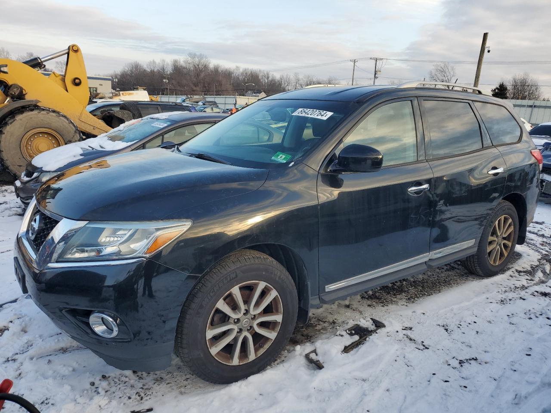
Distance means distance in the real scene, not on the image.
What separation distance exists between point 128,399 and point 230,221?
1.21 meters

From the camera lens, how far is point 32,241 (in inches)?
97.2

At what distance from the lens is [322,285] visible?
279 centimetres

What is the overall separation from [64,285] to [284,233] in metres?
1.25

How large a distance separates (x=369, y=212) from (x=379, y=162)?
1.28ft

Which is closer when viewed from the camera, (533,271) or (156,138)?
(533,271)

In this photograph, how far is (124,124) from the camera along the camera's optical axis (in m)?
6.93

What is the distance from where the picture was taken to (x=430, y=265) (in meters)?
3.51

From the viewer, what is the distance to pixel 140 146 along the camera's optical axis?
5633mm

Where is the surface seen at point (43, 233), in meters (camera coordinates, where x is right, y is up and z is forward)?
(-1.38, -0.16, 2.39)

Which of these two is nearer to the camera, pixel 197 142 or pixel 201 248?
pixel 201 248

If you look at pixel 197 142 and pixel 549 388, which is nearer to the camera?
pixel 549 388

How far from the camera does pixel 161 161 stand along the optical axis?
9.66ft

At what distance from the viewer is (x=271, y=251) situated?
8.67 ft

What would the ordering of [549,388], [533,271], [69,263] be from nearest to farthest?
[69,263] → [549,388] → [533,271]

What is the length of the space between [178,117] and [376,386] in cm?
497

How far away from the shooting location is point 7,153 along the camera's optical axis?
7.75 metres

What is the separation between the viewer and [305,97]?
3523 millimetres

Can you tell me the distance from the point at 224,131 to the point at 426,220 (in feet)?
6.18

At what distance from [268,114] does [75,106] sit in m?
7.55

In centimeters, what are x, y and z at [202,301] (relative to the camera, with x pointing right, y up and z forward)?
(-40, -53, 224)

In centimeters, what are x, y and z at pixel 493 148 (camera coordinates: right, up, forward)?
(215, 58, 396)

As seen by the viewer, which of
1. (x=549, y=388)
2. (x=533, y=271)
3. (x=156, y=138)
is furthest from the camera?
(x=156, y=138)
